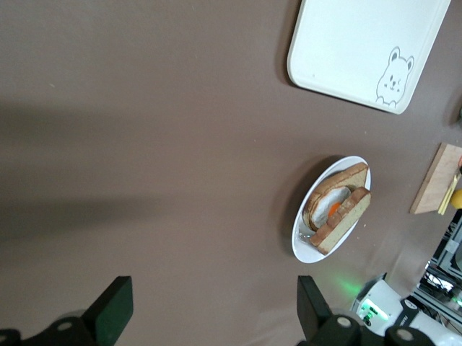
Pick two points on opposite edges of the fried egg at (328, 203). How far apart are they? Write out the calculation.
Physical size ≈ 8.0 cm
Opposite edges: (312, 221), (343, 187)
Apparent size = √((343 − 312)² + (221 − 187)²) = 46 px
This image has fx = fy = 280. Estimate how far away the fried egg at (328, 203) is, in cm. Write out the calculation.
Depth = focal length × physical size / apparent size = 280 × 8.0 / 46 = 48.7 cm
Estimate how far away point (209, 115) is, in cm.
32.2
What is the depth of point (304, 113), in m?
0.417
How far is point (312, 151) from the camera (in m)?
0.464
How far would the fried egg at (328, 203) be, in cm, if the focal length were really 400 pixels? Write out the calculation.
Depth = focal length × physical size / apparent size = 400 × 8.0 / 46 = 69.6 cm
